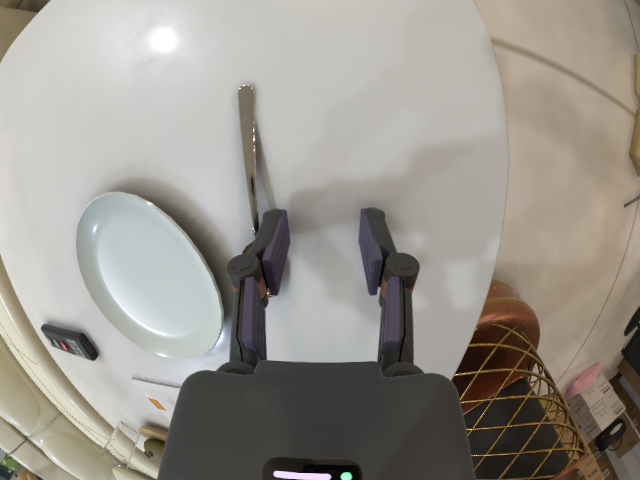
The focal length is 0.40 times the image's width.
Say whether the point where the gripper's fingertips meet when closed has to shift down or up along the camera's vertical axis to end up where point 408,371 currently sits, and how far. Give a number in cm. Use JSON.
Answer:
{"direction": "down", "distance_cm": 3.7}

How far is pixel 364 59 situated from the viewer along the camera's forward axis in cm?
11.9

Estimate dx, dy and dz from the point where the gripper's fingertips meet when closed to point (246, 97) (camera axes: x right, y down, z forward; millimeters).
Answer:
(-45, -83, -9)

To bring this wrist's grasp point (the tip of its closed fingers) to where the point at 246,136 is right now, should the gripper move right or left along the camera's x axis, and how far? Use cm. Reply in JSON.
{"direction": "left", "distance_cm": 4.5}

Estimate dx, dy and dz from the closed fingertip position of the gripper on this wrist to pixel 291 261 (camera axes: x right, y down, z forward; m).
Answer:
(-0.021, 0.015, 0.035)

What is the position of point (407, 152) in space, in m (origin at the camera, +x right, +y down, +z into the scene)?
(0.053, -0.053, 0.141)

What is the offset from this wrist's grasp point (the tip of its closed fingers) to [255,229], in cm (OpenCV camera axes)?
(-4.0, -0.6, 1.1)

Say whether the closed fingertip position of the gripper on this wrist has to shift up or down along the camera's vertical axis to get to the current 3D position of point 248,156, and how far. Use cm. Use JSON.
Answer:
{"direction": "up", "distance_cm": 4.9}

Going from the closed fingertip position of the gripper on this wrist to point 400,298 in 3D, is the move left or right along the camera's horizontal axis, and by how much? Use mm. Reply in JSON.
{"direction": "right", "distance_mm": 27}

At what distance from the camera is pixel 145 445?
11.52 inches

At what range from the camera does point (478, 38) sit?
0.346 feet

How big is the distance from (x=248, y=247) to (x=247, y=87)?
0.325ft

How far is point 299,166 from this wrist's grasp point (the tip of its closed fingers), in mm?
47

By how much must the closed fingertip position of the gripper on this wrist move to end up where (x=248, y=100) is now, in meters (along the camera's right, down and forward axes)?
(-0.044, -0.081, -0.008)

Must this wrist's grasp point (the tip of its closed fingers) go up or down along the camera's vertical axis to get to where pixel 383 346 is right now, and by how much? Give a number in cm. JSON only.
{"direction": "down", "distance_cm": 3.6}

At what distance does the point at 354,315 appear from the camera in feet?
0.617

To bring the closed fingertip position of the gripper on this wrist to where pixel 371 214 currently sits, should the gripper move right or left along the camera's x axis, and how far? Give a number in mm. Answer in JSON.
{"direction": "right", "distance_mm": 25}

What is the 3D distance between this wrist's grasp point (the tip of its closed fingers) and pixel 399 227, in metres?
0.055
